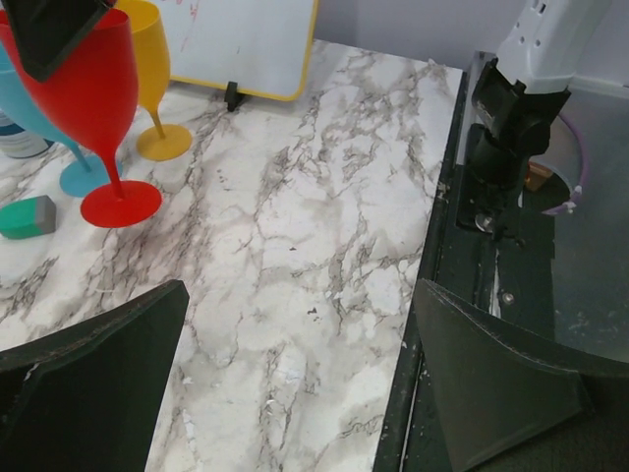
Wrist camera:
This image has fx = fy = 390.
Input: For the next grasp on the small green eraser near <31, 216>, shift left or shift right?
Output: left
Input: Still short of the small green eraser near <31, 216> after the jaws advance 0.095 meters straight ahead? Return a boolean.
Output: true
